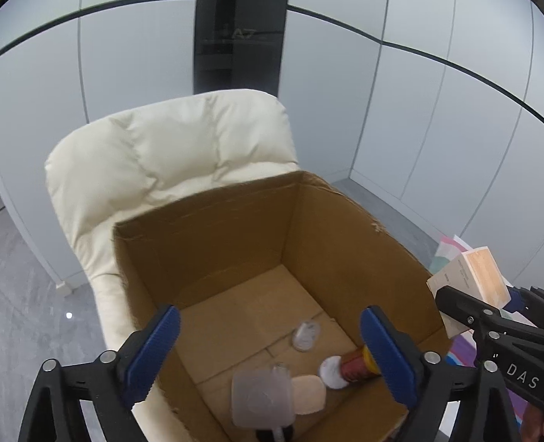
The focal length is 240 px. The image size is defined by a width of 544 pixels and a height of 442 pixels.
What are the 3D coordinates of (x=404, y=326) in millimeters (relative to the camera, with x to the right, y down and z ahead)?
(183, 140, 264)

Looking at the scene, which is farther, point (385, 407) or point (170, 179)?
point (170, 179)

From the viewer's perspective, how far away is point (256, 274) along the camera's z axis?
44.6cm

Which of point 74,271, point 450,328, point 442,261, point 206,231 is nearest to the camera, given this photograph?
point 450,328

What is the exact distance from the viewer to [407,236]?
126.0 cm

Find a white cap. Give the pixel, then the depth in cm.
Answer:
(331,373), 30.0 cm

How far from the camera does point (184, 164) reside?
1.394 feet

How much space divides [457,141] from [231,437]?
148.3cm

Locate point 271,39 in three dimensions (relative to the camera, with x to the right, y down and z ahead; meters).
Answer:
(0.002, -0.719, 0.735)

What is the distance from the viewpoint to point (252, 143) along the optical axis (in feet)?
1.558

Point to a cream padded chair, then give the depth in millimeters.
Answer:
[170, 155], 401 millimeters

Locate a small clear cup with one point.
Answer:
(306, 334)

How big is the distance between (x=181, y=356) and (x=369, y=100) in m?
1.609

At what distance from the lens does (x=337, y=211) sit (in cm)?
31.9

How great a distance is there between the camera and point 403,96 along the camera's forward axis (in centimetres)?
110.7

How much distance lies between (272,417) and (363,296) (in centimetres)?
21.6

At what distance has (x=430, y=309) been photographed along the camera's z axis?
0.737 ft

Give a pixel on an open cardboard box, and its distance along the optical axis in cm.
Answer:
(352, 228), 30.5 cm

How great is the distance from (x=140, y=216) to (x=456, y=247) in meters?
0.741

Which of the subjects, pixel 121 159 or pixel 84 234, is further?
pixel 121 159

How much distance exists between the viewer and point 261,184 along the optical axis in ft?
1.047
